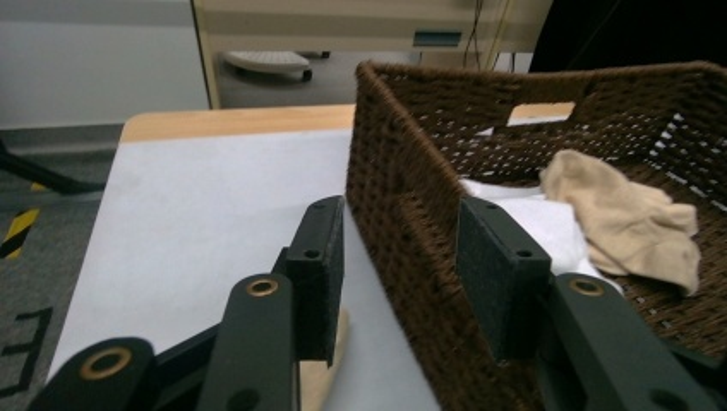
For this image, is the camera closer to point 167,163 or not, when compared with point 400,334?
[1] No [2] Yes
[1] No

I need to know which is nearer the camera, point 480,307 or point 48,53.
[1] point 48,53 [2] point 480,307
[2] point 480,307

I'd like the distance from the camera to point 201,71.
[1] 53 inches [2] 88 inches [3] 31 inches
[1] 53 inches

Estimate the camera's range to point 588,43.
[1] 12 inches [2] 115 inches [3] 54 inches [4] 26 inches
[3] 54 inches

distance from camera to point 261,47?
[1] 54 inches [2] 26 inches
[1] 54 inches

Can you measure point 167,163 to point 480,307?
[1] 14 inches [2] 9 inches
[1] 14 inches

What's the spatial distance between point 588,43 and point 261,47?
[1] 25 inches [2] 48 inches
[2] 48 inches

